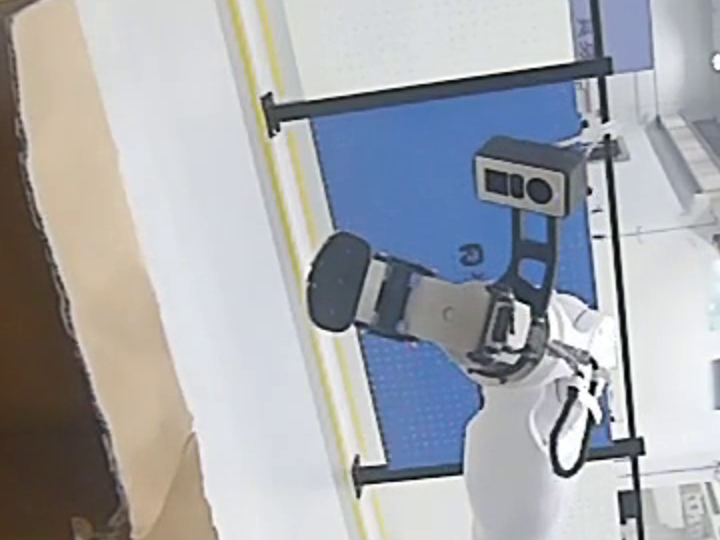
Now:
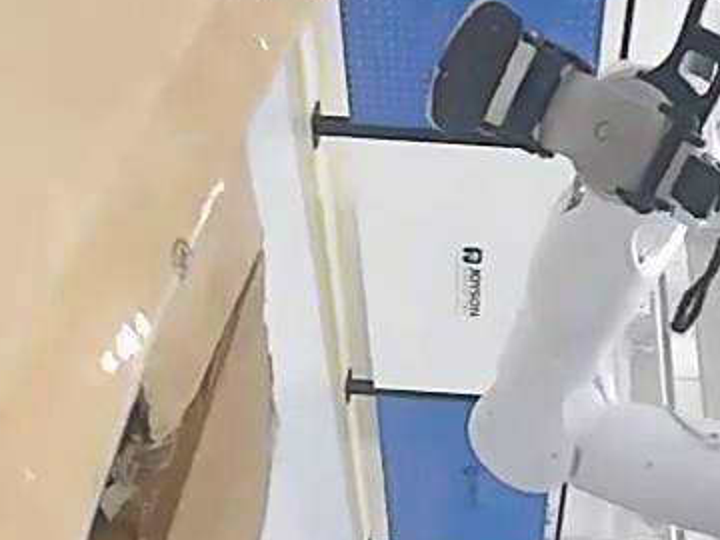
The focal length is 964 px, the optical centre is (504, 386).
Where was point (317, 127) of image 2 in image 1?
[357, 477]
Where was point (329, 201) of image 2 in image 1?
out of view
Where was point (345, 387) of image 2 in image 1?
out of view
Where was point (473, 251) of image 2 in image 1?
out of view
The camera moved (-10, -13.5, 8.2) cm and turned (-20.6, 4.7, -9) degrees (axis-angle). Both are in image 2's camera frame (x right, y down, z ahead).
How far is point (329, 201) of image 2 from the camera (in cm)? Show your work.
In image 1: out of view, so can't triangulate
Estimated depth ≈ 369.7 cm
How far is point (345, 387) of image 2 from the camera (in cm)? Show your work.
In image 1: out of view, so can't triangulate
Estimated depth ≈ 421.8 cm
